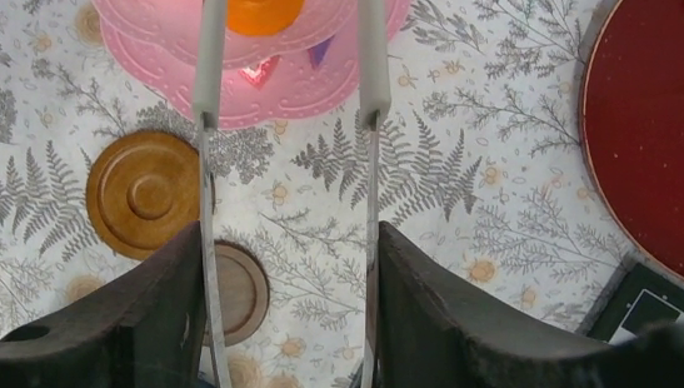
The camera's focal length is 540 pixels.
Prompt: What's the z-distance of the spot at (398,110) from the camera, in inches?
Response: 18.0

Prompt: Quick one: depth of the spot at (28,148), in inches?
Response: 17.4

Prompt: i need the depth for the spot at (353,249)
In inches, please.
Response: 18.3

Prompt: If I'm looking through this camera, how far away is the spot at (36,123), in inches?
Response: 17.4

Prompt: what is distance of the spot at (13,91) to the camera
In inches, please.
Response: 17.3

Prompt: what is distance of the spot at (300,293) to the camera
In inches, please.
Response: 18.3

